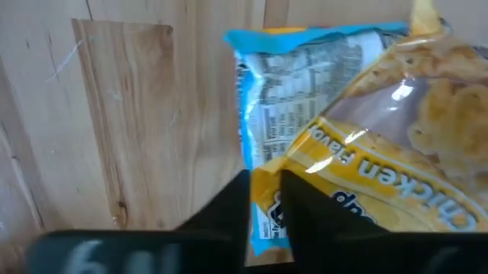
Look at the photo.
In this image, the yellow chicken packet at column 382, row 175 sits on the gripper's right.
The depth of the yellow chicken packet at column 382, row 175 is 99 millimetres.
In the tool frame, the up-or-down offset from the tool line to the yellow chicken packet at column 382, row 175 is 8 millimetres up.
